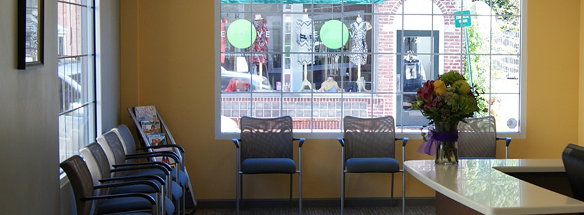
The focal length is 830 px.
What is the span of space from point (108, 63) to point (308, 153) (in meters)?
2.24

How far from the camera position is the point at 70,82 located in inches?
221

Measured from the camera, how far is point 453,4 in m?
8.27

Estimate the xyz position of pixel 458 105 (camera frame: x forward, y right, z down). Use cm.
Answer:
(384, 74, -1)

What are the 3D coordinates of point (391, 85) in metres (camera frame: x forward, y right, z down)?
(8.23, 0.96, -0.22)

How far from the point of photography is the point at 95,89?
649 cm

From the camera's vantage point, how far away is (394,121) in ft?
25.8

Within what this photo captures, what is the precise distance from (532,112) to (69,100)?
4763 millimetres

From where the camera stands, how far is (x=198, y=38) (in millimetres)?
7762

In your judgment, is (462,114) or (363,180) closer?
(462,114)

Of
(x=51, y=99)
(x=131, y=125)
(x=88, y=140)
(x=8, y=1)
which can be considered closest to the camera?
(x=8, y=1)

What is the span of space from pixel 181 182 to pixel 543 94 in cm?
377

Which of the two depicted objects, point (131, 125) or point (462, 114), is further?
point (131, 125)

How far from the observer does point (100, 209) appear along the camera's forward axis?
509cm

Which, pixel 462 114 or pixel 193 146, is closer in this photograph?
pixel 462 114

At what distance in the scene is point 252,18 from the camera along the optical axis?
26.0 feet

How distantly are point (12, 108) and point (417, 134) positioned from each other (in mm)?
5071

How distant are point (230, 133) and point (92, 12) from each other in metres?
2.07

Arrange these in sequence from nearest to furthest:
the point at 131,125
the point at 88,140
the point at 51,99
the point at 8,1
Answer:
the point at 8,1
the point at 51,99
the point at 88,140
the point at 131,125

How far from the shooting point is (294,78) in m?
8.07

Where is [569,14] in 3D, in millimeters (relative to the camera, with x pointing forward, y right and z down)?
(8381, 2665, -899)

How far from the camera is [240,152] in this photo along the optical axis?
24.8 feet

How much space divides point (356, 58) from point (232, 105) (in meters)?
1.29
